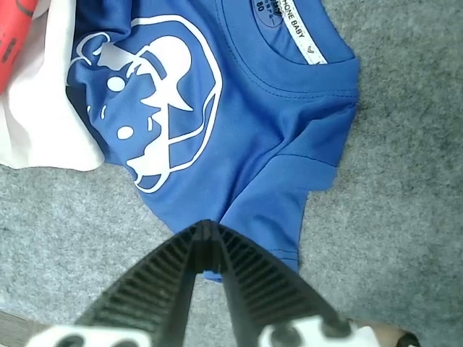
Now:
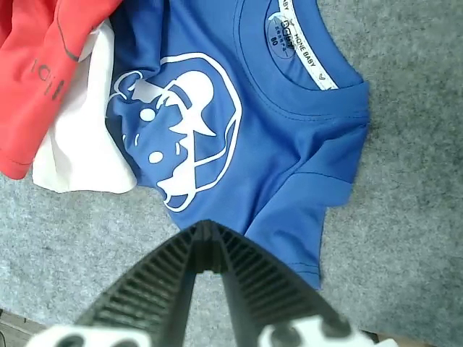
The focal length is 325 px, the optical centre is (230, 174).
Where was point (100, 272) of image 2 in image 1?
[65, 255]
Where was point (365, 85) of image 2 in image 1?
[356, 61]
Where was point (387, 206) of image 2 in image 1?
[371, 191]
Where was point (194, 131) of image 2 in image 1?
[169, 105]
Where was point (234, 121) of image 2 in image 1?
[214, 94]
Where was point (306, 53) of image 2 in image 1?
[294, 22]
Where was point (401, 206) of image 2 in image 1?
[384, 192]
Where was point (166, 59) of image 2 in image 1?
[138, 21]
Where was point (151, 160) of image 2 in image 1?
[120, 136]
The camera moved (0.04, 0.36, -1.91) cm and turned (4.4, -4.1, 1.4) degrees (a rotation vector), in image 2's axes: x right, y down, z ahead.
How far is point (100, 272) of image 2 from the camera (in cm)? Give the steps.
Same point in image 1: (65, 255)
Lens distortion: small
Without the rotation = (65, 255) rotated by (-4.4, 4.1, -1.4) degrees = (92, 283)
Parallax in y = 283 - 272 = 11 px
Pixels from centre = 283 - 174 = 109 px
Depth = (focal length × move down - pixels from centre × move ahead) / parallax = (325 × 0.36 - 109 × (-1.91)) / 11 = (117 - (-208.19)) / 11 = 325.19 / 11 = 29.6 cm
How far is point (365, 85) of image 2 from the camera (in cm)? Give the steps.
Same point in image 1: (356, 61)
Lens distortion: small
Without the rotation = (356, 61) rotated by (-4.4, 4.1, -1.4) degrees = (378, 82)
Parallax in x = 378 - 365 = 13 px
Pixels from centre = 378 - 230 = 148 px
Depth = (focal length × move right - pixels from centre × move ahead) / parallax = (325 × 0.04 - 148 × (-1.91)) / 13 = (13 - (-282.68)) / 13 = 295.68 / 13 = 22.7 cm
